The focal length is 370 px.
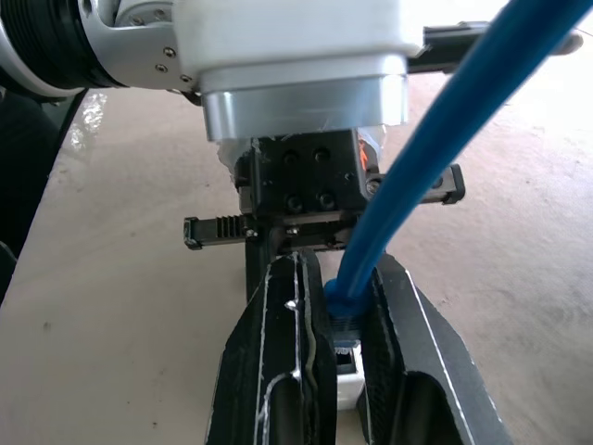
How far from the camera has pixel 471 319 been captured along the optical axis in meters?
0.141

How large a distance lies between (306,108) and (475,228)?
12.4 cm

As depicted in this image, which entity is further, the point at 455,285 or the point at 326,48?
the point at 455,285

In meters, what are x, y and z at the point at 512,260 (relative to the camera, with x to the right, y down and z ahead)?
(0.093, 0.016, 0.152)

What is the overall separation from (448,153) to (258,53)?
0.131ft

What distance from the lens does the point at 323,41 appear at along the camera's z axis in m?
0.068

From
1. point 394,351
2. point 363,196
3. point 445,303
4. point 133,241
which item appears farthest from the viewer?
point 133,241

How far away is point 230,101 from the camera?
7.3cm

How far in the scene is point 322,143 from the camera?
0.109 m

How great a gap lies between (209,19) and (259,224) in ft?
0.226

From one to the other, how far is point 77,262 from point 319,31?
0.632 feet

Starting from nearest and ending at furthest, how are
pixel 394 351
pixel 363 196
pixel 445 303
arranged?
pixel 394 351 < pixel 363 196 < pixel 445 303

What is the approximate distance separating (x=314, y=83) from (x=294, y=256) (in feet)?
0.119

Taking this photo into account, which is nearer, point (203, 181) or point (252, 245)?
point (252, 245)

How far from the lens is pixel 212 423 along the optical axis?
0.055m

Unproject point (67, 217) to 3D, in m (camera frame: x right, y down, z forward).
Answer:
(-0.144, -0.003, 0.232)

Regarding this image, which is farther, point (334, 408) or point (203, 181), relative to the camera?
point (203, 181)

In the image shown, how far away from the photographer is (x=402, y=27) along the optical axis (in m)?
0.068

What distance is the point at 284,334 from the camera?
0.063 metres

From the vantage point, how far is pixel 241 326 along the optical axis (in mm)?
67

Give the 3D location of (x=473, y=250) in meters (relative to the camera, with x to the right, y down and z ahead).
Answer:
(0.079, 0.012, 0.158)

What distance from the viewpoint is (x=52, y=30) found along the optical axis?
145 mm

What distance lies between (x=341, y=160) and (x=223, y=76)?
4.8 centimetres
